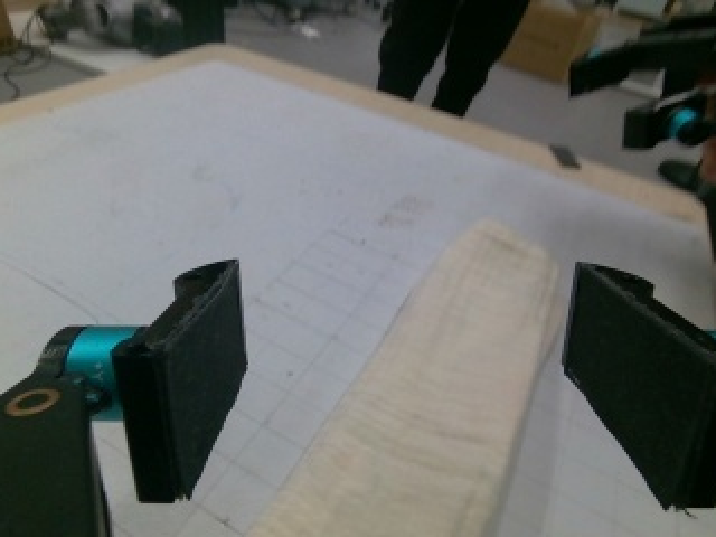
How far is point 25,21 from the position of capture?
7.339 ft

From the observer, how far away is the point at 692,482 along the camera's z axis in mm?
68

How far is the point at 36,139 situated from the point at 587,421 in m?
0.406

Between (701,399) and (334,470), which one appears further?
(334,470)

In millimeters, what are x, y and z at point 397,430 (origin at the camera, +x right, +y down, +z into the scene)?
(16, 64, 192)

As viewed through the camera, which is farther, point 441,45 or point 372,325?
point 441,45

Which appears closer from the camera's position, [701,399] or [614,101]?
[701,399]

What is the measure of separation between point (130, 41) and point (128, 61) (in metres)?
0.170

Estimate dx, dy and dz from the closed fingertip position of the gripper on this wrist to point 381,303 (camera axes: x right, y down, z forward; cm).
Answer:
(0.4, 1.2, 16.2)

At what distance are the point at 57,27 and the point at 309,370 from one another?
2638 millimetres

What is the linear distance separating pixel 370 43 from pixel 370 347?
309.4cm

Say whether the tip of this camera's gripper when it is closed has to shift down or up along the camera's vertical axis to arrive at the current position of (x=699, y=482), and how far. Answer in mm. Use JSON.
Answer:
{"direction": "down", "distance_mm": 23}

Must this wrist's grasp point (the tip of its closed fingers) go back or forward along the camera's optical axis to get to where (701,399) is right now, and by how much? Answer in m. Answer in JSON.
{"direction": "back", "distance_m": 0.047}

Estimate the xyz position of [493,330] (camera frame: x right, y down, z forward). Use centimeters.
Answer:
(6.6, 3.0, 23.8)

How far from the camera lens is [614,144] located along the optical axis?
236.9cm

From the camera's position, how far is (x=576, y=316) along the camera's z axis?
101 mm

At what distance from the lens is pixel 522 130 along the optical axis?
2.345 meters

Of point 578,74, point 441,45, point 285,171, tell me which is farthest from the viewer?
point 441,45

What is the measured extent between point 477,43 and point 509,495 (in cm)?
143.6

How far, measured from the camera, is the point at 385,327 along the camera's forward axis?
262 millimetres

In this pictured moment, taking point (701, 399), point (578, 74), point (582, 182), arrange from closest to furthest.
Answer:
point (701, 399) → point (578, 74) → point (582, 182)

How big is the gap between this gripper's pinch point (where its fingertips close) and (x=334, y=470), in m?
0.095

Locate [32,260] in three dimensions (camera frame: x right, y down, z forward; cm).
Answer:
(-17.7, -0.4, 26.2)

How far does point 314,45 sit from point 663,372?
119.92 inches

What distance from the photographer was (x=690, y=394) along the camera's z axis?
69 millimetres

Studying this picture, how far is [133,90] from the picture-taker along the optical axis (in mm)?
444

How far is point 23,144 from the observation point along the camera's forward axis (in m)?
0.349
